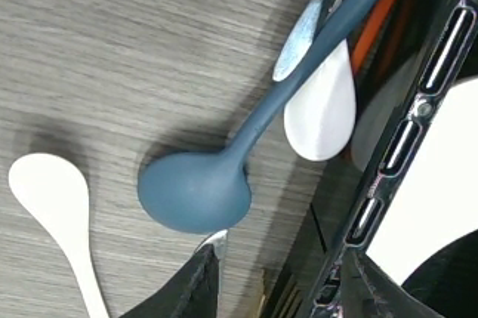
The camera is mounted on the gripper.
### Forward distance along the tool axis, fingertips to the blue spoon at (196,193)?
About 5.2 cm.

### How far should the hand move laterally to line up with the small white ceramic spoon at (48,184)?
8.3 cm to the left.

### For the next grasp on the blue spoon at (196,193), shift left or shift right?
Left.

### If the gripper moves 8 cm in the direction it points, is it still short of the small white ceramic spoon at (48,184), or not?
No.

